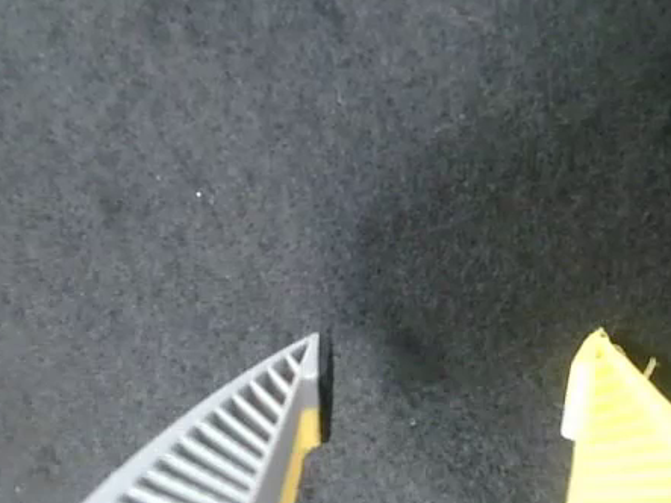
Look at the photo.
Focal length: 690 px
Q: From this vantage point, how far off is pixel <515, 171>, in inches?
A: 4.9 in
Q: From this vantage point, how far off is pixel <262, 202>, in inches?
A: 5.5 in
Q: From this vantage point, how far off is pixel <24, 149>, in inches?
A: 6.1 in
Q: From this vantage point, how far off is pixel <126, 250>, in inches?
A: 5.9 in
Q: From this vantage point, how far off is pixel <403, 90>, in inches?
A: 5.1 in
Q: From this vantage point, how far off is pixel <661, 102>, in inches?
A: 4.6 in
